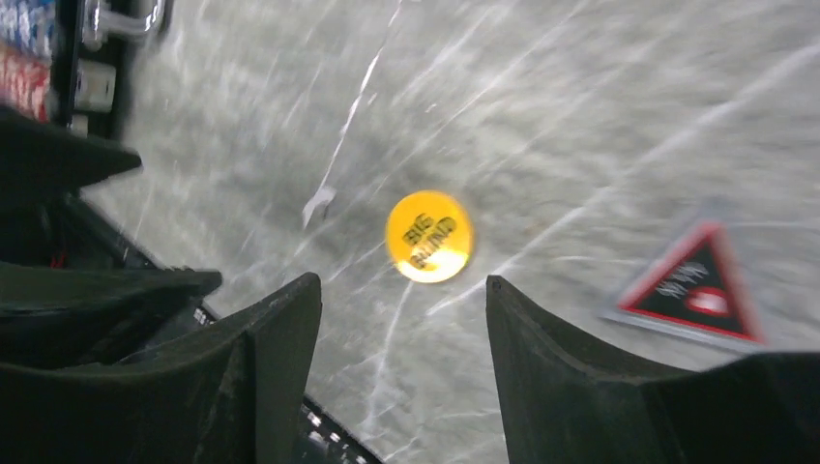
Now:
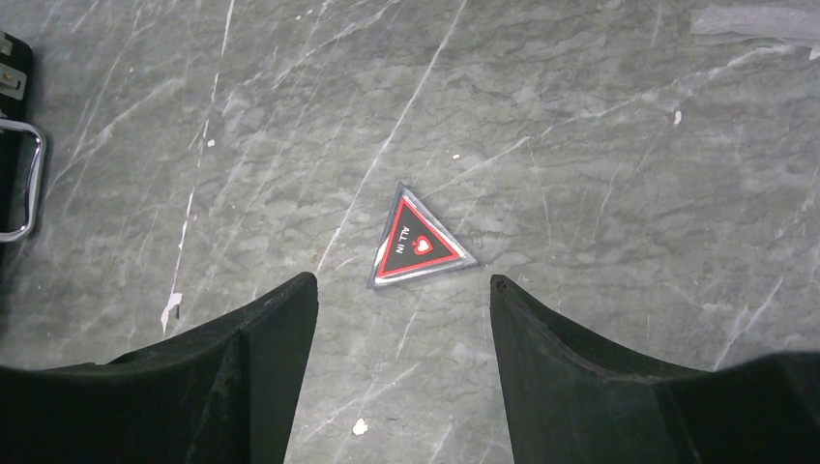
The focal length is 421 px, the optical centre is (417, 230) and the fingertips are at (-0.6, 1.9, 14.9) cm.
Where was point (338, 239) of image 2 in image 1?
[573, 222]
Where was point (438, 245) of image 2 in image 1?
[734, 312]
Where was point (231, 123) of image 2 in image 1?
out of view
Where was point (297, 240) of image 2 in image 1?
[511, 196]
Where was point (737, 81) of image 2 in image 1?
out of view
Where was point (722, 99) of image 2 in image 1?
out of view
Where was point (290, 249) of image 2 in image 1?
[497, 204]
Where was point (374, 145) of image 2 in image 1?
[688, 108]
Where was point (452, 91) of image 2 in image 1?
out of view
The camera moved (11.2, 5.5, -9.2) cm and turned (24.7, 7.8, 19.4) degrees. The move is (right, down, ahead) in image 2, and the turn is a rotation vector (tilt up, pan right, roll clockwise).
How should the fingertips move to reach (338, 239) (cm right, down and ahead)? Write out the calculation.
Same point in image 1: (573, 222)
Lens distortion: small
With the camera's turn undone = (573, 222) rotated by (-24.7, -7.8, -19.4) degrees = (538, 361)
Shift in x = 538 - 338 = 200 px
Pixels from centre = 538 - 417 = 121 px
Depth = (focal length · move right - pixels from centre · move ahead) / shift = (421 · 11.2 - 121 · (-9.2)) / 200 = (4715.2 - (-1113.2)) / 200 = 5828.4 / 200 = 29.1 cm
Right of the camera = (x - centre x) · depth / focal length = (338 - 417) · 29.1 / 421 = -5.5 cm
Down from the camera = (y - centre y) · depth / focal length = (239 - 230) · 29.1 / 421 = 0.6 cm
From the fingertips = (right, down, depth) - fingertips = (-5.5, 0.6, 29.1) - (-0.6, 1.9, 14.9) = (-4.9, -1.3, 14.2) cm
Between the fingers? no
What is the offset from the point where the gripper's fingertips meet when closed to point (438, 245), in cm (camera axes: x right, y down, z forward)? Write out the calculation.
Same point in image 1: (734, 312)
Lens distortion: small
With the camera's turn undone = (734, 312) rotated by (-24.7, -7.8, -19.4) degrees = (725, 393)
Shift in x = 725 - 438 = 287 px
Pixels from centre = 725 - 417 = 308 px
Depth = (focal length · move right - pixels from centre · move ahead) / shift = (421 · 11.2 - 308 · (-9.2)) / 287 = (4715.2 - (-2833.6)) / 287 = 7548.8 / 287 = 26.3 cm
Right of the camera = (x - centre x) · depth / focal length = (438 - 417) · 26.3 / 421 = 1.3 cm
Down from the camera = (y - centre y) · depth / focal length = (245 - 230) · 26.3 / 421 = 0.9 cm
From the fingertips = (right, down, depth) - fingertips = (1.3, 0.9, 26.3) - (-0.6, 1.9, 14.9) = (1.9, -1.0, 11.4) cm
Between the fingers? no
